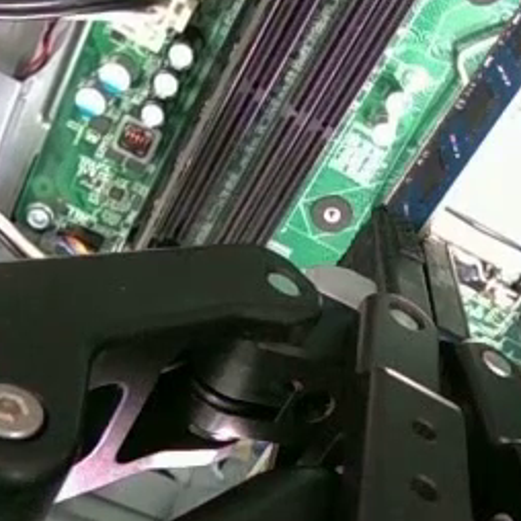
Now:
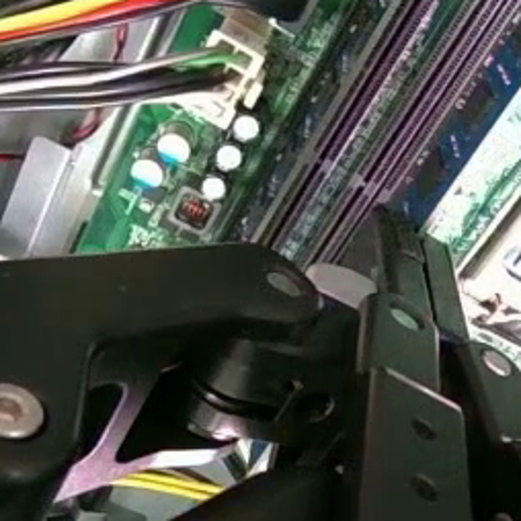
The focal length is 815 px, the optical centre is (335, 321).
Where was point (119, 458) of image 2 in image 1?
on the gripper
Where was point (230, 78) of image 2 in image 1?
[159, 2]
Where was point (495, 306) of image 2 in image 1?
hidden
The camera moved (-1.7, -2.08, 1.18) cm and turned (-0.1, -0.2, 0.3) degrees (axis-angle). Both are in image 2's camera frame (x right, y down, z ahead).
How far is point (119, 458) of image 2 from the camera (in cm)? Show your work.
In image 1: it moves with the camera, so can't triangulate
Depth by eye ≈ 10.8 cm
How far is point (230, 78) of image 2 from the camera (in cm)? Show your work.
In image 1: (159, 2)
Lens distortion: small
Corrected for the turn = (159, 2) rotated by (0.1, 0.2, -0.3) degrees = (160, 2)
Disparity in y = 2 - 78 = -76 px
Pixels from centre = 2 - 321 = -319 px
Depth = (focal length × move down - pixels from centre × move ahead) / disparity = (815 × (-2.08) - (-319) × 1.18) / (-76) = (-1695.2 - (-376.42)) / (-76) = -1318.78 / (-76) = 17.4 cm
